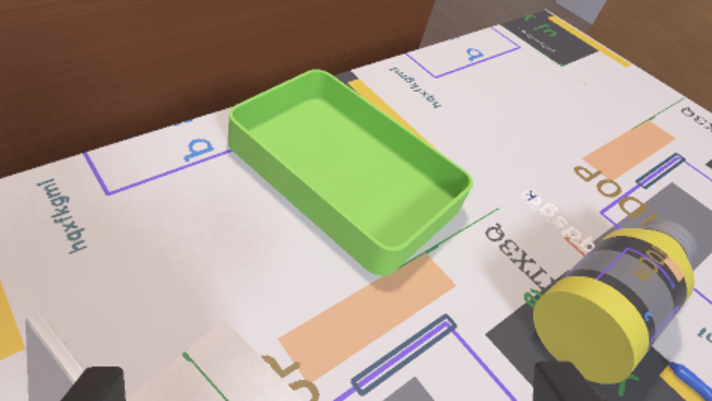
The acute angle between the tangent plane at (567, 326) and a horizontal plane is 90 degrees.
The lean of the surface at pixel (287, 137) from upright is 90 degrees.
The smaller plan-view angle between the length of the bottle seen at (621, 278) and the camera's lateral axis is 42 degrees.
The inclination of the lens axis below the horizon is 48 degrees.
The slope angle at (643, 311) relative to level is 27 degrees.
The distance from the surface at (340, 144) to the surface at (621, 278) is 17.4cm.
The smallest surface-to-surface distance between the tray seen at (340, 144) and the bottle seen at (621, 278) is 6.3cm.
